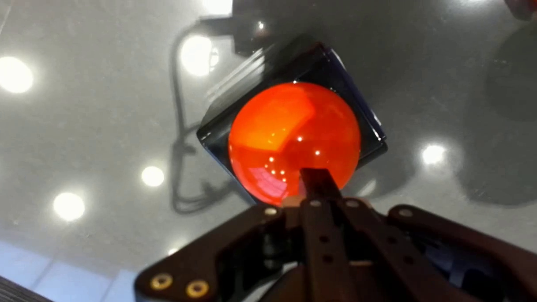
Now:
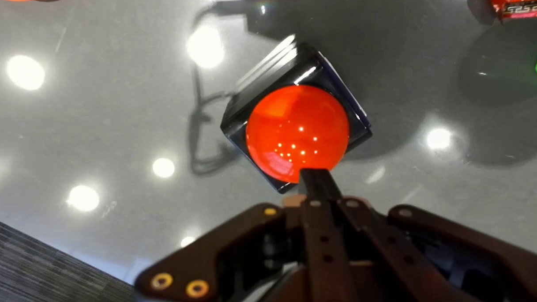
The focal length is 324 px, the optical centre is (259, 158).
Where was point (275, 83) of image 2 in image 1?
[268, 79]
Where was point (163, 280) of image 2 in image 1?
on the gripper
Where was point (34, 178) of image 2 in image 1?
out of view
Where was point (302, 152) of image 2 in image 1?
hidden
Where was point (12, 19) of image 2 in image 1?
out of view
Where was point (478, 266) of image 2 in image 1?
on the gripper
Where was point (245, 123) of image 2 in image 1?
[228, 130]
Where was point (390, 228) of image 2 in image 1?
on the gripper
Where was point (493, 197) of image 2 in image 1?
[518, 224]
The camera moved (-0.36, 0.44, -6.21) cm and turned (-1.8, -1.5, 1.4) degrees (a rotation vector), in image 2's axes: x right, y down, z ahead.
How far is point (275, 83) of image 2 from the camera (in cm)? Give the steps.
Match in image 1: (268, 79)
Lens distortion: small
Without the rotation = (268, 79) rotated by (1.8, 1.5, -1.4) degrees = (275, 68)
Shift in y = 68 - 83 = -15 px
Pixels from centre = 68 - 158 = -90 px
Depth = (focal length * move down - pixels from centre * move ahead) / shift = (324 * 0.44 - (-90) * (-6.21)) / (-15) = (142.56 - 558.9) / (-15) = -416.34 / (-15) = 27.8 cm
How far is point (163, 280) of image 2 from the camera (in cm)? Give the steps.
Match in image 1: it moves with the camera, so can't triangulate
Depth ~ 8.6 cm
